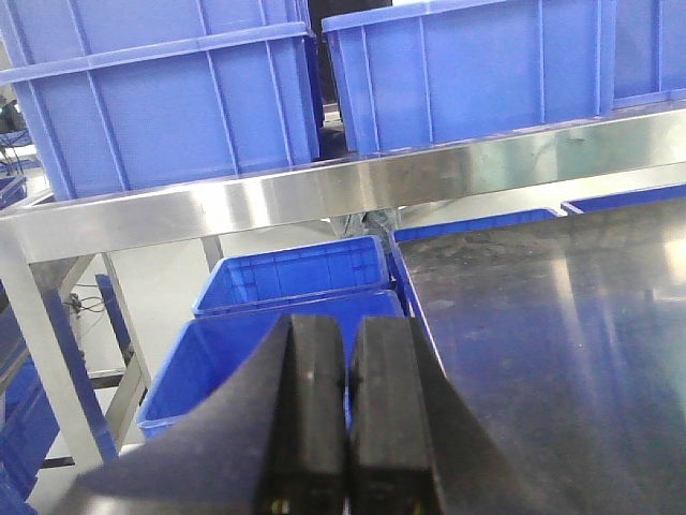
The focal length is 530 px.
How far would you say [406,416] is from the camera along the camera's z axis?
0.282 feet

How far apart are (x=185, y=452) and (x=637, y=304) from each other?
43.9 centimetres

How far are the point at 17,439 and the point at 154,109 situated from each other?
861 mm

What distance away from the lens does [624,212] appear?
60.7cm

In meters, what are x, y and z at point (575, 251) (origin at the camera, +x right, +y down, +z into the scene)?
(0.243, 0.018, 0.529)

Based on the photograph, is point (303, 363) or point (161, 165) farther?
point (161, 165)

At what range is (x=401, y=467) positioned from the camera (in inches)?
2.95

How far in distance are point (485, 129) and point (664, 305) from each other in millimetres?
299

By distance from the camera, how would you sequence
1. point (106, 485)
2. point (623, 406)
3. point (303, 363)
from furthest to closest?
point (623, 406) > point (303, 363) > point (106, 485)

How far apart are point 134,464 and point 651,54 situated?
0.84m

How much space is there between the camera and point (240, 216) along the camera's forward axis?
607 mm

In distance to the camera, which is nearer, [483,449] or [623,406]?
[483,449]

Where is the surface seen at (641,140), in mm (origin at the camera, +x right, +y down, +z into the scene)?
(338, -102, 581)

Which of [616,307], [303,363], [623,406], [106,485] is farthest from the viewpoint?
[616,307]

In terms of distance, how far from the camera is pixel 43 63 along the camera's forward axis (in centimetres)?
57.5

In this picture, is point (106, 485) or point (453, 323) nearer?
point (106, 485)

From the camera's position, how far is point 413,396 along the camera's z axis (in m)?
0.09

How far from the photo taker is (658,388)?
326mm

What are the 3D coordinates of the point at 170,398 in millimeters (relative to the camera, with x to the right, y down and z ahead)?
(-259, 268, 865)

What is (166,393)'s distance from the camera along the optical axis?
2.817 ft

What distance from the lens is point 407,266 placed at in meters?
0.55

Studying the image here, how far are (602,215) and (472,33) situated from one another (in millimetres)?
255

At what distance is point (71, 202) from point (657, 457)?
1.958 feet
